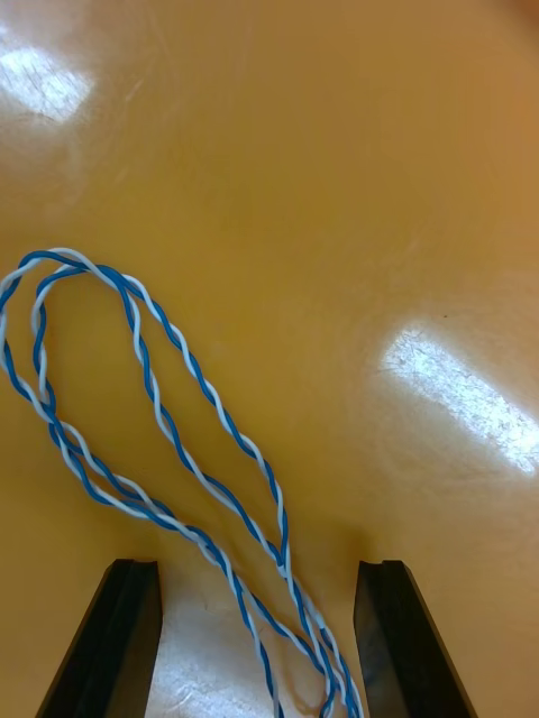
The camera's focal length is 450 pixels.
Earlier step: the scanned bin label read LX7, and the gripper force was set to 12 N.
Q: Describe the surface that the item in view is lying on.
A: A shiny, smooth orange-yellow surface
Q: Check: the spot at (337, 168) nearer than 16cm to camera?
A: yep
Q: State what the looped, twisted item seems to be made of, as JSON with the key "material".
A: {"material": "plastic-insulated wire"}
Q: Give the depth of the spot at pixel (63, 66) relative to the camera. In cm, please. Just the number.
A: 8.4
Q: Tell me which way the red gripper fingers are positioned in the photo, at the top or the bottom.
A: At the bottom, but they're black, not red
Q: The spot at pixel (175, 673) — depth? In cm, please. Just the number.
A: 10.9
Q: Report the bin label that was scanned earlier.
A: The scanned bin label was LX7.
